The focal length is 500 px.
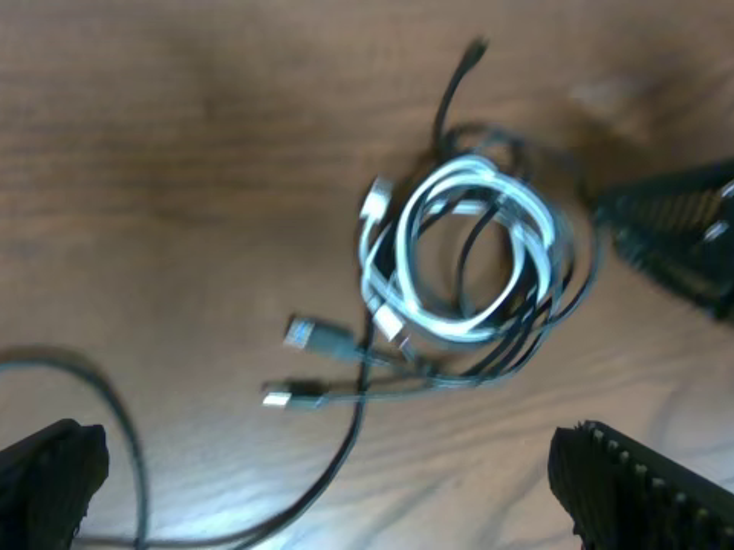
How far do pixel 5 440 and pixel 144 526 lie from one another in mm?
81

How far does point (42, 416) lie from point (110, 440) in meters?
0.04

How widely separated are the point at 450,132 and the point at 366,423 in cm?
19.7

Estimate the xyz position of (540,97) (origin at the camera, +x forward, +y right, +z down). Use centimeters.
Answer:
(36.6, 12.4, -12.9)

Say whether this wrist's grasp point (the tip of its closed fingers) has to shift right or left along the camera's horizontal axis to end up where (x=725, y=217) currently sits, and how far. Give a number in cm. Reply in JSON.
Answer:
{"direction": "right", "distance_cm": 16.8}

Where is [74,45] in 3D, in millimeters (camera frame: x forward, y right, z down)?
(272, -168, -132)

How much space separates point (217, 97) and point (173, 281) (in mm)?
115

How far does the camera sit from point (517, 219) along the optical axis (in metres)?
0.32

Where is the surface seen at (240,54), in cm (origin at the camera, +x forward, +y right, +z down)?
(30.2, -7.8, -13.7)

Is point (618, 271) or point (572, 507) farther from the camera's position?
point (618, 271)

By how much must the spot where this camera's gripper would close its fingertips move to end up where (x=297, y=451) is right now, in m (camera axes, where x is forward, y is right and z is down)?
(0.178, -0.031, 0.064)

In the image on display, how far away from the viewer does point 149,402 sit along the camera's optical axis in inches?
9.99

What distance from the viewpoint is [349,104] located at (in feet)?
1.04

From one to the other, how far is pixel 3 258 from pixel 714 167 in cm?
35.2

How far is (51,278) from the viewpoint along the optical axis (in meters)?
0.25

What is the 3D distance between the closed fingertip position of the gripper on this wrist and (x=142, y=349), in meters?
0.20

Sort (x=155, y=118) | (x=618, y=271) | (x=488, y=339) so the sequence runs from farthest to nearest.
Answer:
1. (x=618, y=271)
2. (x=488, y=339)
3. (x=155, y=118)

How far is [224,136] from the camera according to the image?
29.0 centimetres

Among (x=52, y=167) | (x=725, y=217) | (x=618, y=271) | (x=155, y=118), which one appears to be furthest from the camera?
(x=618, y=271)

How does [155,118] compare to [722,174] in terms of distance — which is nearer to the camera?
[722,174]

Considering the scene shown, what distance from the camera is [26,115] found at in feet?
0.85

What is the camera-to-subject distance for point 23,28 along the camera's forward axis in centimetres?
26.5

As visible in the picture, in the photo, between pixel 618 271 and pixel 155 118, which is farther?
pixel 618 271

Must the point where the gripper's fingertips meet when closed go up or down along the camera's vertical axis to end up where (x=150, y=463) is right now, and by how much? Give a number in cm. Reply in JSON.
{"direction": "down", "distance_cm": 6.4}

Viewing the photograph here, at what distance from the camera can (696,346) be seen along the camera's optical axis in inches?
14.59

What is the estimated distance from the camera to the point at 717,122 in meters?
0.42

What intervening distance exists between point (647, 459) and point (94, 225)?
0.884 feet
